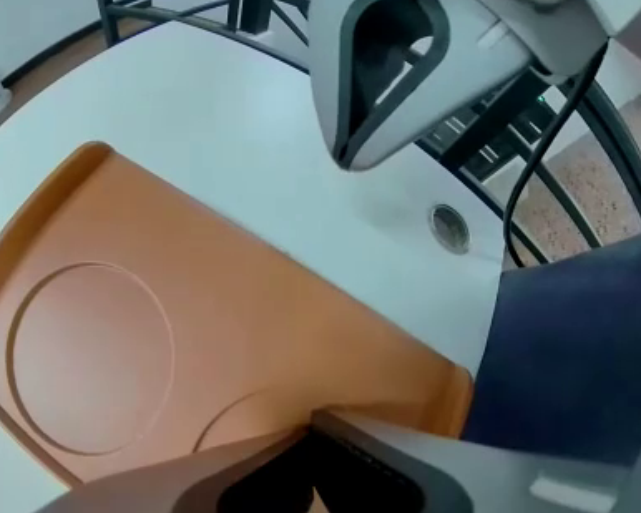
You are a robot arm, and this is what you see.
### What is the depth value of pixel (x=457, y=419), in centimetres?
Around 10.5 cm

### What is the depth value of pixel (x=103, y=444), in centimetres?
Around 5.8 cm

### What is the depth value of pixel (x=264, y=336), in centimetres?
Around 9.8 cm

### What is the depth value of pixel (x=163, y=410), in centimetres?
Around 7.3 cm

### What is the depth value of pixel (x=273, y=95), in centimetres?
Around 27.3 cm

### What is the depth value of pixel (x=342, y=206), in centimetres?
Around 23.3 cm

